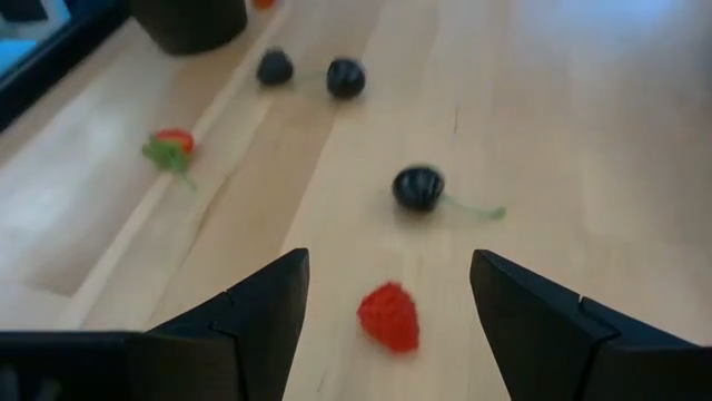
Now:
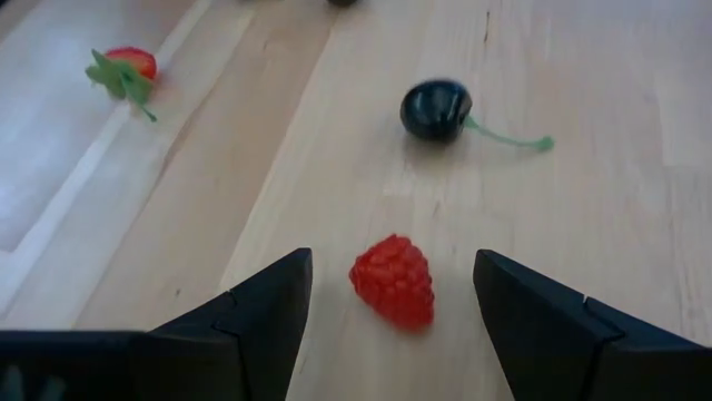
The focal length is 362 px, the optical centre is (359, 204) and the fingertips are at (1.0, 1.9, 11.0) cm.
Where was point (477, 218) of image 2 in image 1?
[451, 270]
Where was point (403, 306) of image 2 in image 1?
[398, 335]
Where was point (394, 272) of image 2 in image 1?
[391, 309]
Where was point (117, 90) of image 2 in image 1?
[163, 164]
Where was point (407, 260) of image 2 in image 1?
[400, 299]
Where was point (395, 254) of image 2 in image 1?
[391, 295]
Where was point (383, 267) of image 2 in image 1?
[382, 305]
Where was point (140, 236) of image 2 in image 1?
[183, 284]
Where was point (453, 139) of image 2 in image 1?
[431, 209]
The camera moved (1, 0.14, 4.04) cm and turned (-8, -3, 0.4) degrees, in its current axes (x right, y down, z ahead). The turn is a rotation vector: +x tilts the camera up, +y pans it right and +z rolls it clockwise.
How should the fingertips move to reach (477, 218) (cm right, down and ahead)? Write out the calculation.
Same point in image 1: (451, 270)
Lens distortion: small
Without the rotation = (451, 270) rotated by (8, 3, -0.4) degrees = (470, 219)
Parallax in x = 470 - 477 = -7 px, too small to triangulate
Depth by eye ≈ 12.2 cm
Right of the camera = (x - centre x) * depth / focal length = (477 - 359) * 12.2 / 362 = 4.0 cm
Down from the camera = (y - centre y) * depth / focal length = (218 - 204) * 12.2 / 362 = 0.5 cm
From the fingertips = (right, down, depth) - fingertips = (4.0, 0.5, 12.2) - (1.0, 1.9, 11.0) = (3.0, -1.4, 1.2) cm
Between the fingers? no
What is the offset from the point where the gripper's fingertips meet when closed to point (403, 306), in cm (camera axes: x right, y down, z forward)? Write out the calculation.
Same point in image 1: (398, 335)
Lens distortion: small
Without the rotation = (398, 335) rotated by (8, 3, -0.4) degrees = (416, 281)
Parallax in y = 281 - 306 = -25 px
Pixels from centre = 281 - 204 = 77 px
Depth = (focal length * move down - pixels from centre * move ahead) / parallax = (362 * 0.14 - 77 * 4.04) / (-25) = (50.68 - 311.08) / (-25) = -260.4 / (-25) = 10.4 cm
Right of the camera = (x - centre x) * depth / focal length = (403 - 359) * 10.4 / 362 = 1.3 cm
Down from the camera = (y - centre y) * depth / focal length = (306 - 204) * 10.4 / 362 = 2.9 cm
From the fingertips = (right, down, depth) - fingertips = (1.3, 2.9, 10.4) - (1.0, 1.9, 11.0) = (0.3, 1.0, -0.6) cm
Between the fingers? yes
